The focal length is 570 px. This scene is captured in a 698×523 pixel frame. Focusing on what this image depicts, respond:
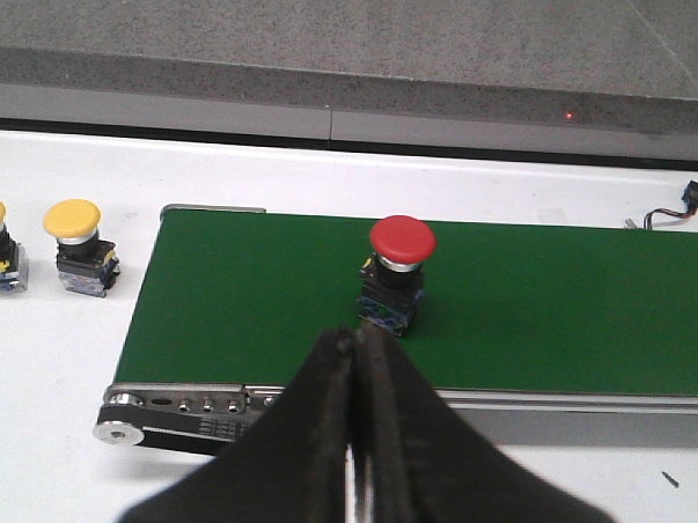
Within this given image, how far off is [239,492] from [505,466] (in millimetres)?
30

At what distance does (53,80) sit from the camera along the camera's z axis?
0.55 meters

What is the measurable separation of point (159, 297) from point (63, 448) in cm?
11.3

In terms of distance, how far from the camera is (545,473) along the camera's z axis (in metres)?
0.40

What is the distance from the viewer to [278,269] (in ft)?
1.32

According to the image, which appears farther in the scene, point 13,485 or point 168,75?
point 168,75

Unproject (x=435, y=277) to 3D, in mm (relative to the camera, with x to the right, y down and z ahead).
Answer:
(63, 11, 410)

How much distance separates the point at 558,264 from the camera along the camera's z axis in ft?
1.41

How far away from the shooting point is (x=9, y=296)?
0.45 metres

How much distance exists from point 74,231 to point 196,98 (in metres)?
0.22

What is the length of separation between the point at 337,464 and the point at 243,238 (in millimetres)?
358

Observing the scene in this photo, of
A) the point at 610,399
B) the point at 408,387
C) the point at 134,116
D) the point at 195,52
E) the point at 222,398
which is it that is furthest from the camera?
the point at 134,116

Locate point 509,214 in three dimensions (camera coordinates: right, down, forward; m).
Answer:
(0.161, -0.047, 0.567)

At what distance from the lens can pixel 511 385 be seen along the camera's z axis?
0.36 m

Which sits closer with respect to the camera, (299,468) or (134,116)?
(299,468)

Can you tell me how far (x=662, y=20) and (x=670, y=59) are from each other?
10.9 centimetres

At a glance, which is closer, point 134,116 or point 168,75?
point 168,75

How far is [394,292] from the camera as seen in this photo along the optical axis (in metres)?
0.35

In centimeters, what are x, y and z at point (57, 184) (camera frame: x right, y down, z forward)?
(-27.4, -7.3, 53.8)

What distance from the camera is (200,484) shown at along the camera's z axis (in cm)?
6.3

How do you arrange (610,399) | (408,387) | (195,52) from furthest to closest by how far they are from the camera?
(195,52)
(610,399)
(408,387)

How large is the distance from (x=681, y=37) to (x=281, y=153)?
49.2cm

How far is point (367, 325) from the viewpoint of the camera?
0.11 meters
